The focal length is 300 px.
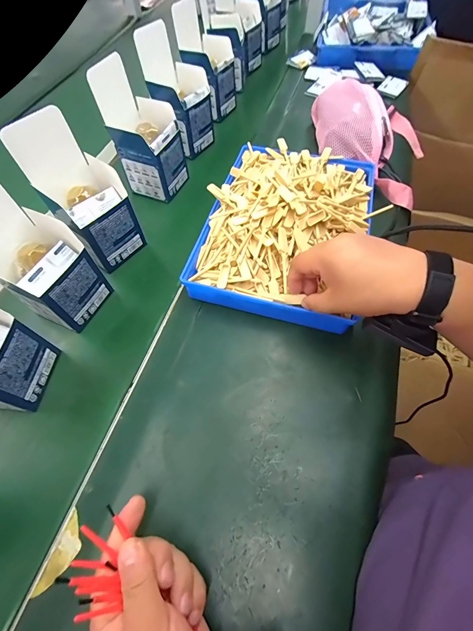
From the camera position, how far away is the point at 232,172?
49.1 centimetres

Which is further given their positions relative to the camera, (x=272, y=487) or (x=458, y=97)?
(x=458, y=97)

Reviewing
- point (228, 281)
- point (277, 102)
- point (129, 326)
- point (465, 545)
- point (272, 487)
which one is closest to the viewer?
point (465, 545)

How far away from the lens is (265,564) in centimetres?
27.6

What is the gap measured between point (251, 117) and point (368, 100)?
351mm

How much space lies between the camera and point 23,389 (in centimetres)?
33.8

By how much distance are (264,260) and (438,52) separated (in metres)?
0.709

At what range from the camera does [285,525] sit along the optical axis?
0.955 ft

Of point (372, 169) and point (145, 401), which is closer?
point (145, 401)

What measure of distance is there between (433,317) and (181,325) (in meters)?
0.288

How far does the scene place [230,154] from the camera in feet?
2.365

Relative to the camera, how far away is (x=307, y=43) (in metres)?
0.882

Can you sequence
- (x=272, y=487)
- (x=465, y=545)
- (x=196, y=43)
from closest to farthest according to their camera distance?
1. (x=465, y=545)
2. (x=272, y=487)
3. (x=196, y=43)

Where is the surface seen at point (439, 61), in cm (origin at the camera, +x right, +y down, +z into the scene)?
(46.2, -57.7, 67.8)

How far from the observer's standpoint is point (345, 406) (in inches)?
13.52

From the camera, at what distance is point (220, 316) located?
412 mm

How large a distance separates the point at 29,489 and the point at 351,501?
361 mm

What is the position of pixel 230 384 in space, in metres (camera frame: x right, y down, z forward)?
(-0.008, 0.086, 0.370)

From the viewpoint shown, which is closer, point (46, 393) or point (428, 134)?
point (46, 393)

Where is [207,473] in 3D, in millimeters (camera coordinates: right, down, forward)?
(-31, 171, 323)

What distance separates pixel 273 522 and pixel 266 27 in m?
1.110

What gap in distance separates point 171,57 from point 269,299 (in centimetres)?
51.8

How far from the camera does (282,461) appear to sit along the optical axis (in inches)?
12.63
